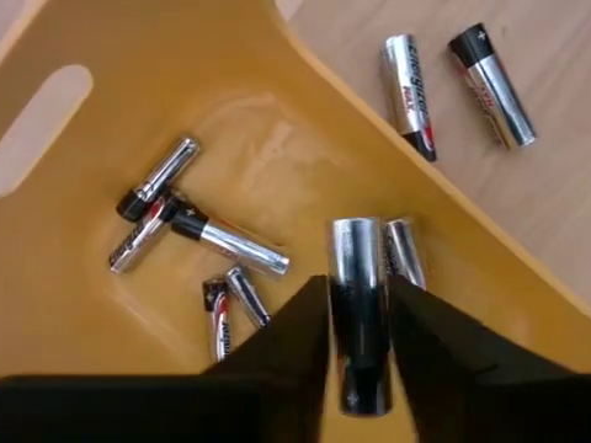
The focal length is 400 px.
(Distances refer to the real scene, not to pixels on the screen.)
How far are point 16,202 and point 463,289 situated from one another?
6.62 inches

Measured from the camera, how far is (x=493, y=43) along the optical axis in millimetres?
159

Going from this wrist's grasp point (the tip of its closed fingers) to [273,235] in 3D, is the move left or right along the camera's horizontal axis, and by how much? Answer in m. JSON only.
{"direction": "left", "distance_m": 0.026}

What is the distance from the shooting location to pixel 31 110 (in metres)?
0.176

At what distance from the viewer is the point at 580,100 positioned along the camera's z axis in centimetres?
15.9

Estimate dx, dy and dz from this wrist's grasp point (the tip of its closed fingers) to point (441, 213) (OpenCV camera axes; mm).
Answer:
(39, -23, 43)

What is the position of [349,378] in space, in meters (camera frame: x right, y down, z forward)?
(0.013, 0.038, 0.095)

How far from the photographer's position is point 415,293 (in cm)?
9.1

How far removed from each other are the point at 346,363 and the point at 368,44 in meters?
0.128

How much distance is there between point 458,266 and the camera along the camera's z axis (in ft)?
0.538

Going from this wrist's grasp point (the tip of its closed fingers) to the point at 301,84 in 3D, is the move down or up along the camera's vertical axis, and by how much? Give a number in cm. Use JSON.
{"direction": "up", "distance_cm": 7.2}

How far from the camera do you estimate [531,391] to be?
42 mm

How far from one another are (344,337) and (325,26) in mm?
128

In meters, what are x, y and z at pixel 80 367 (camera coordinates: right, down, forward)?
(-0.079, 0.054, 0.151)

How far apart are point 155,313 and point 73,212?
0.054m

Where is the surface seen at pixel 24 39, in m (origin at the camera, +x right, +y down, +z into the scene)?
(-0.061, -0.041, 0.093)

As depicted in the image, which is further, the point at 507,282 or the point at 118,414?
the point at 507,282

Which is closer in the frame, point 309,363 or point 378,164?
point 309,363

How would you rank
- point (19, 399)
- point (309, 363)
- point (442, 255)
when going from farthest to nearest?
point (442, 255) → point (309, 363) → point (19, 399)

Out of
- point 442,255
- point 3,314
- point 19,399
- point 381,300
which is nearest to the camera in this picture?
point 19,399

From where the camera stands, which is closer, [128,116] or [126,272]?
[128,116]

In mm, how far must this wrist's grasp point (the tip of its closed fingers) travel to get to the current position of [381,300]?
12

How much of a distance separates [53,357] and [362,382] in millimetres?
114

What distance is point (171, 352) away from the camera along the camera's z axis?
0.176m

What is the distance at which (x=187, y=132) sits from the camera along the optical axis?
170 millimetres

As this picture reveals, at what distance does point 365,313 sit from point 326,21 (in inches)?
4.91

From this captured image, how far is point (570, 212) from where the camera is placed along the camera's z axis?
16.5 centimetres
